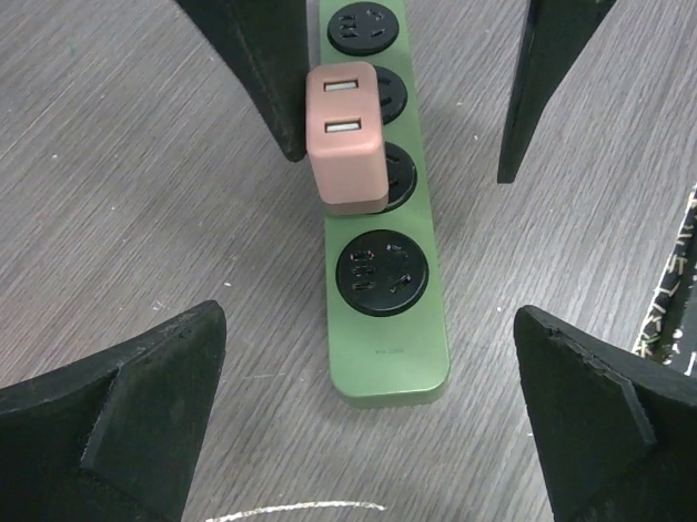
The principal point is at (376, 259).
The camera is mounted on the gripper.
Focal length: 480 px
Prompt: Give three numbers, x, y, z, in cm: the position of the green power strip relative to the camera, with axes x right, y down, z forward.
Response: (0.4, 3.2, 17.9)

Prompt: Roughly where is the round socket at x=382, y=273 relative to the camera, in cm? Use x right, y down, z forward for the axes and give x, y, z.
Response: (0.2, 0.5, 18.7)

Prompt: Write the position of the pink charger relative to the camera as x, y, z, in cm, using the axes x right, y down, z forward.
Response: (-1.2, -5.6, 16.5)

